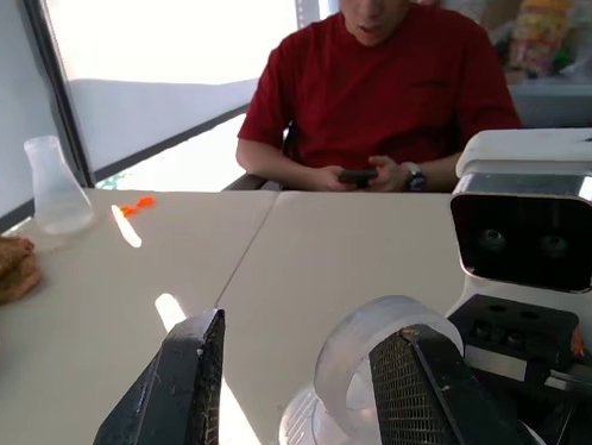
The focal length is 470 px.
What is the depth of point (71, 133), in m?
1.08
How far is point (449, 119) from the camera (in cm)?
100.5
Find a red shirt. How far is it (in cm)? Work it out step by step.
Location: (380, 83)
Opposite edges: (249, 104), (502, 72)
Size in the image = sqrt((502 - 249)**2 + (104 - 72)**2) = 255 px
Real size ~ 54.4 cm
Distance from the camera = focal length * real size / size in the image = 470 * 54.4 / 255 = 100.3 cm
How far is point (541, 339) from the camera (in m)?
0.15
